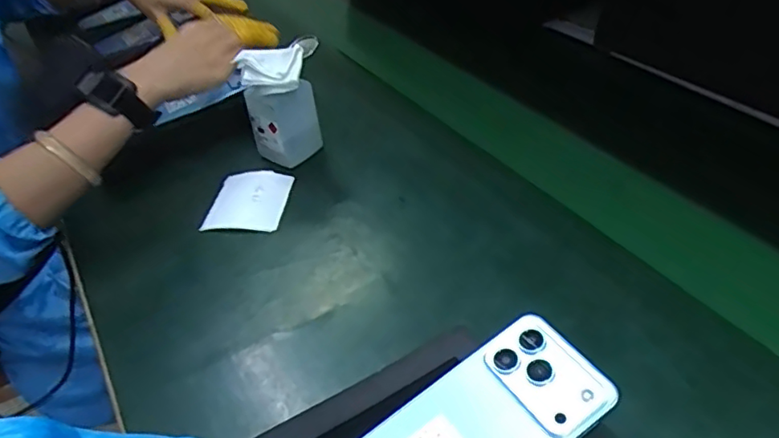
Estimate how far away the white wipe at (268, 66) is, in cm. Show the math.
Edges: (234, 59), (303, 59)
Actual span ≈ 6.5 cm
Span in pixels = 303 - 234 = 69 px
Focal length ≈ 570 px
Depth = focal length · actual span / span in pixels = 570 · 6.5 / 69 = 53.7 cm
